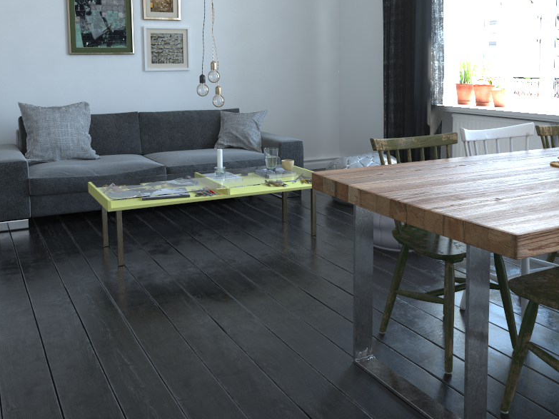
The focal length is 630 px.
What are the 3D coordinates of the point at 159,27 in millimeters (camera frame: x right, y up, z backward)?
(-1105, 1668, -5661)

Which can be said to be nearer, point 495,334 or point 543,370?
point 543,370

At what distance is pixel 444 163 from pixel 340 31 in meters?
4.28

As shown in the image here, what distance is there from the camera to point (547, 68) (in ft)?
15.6

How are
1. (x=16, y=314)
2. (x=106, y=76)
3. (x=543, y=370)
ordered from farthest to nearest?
(x=106, y=76) > (x=16, y=314) > (x=543, y=370)

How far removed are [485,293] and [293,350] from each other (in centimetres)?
96

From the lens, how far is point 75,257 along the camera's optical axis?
382cm

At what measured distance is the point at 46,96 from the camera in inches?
212

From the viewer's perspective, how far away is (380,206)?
2.01 metres

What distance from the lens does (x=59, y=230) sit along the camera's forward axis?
441 centimetres

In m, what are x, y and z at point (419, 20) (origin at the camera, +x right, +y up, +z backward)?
(1.18, 1.59, -5.10)

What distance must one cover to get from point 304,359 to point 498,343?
793mm

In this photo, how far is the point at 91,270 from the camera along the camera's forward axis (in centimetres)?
358

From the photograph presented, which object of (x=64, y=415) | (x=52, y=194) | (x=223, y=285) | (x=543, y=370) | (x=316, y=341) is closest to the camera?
(x=64, y=415)

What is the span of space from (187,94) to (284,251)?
2.63 m

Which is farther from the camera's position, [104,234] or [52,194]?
[52,194]

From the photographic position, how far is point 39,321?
115 inches

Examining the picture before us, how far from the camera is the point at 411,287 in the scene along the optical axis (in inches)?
127

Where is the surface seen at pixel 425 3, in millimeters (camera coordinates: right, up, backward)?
(1215, 1714, -5036)

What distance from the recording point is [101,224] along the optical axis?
4.55 m

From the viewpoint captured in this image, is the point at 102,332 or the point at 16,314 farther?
the point at 16,314

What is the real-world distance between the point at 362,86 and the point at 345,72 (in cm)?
35

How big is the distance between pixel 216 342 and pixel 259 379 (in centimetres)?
35
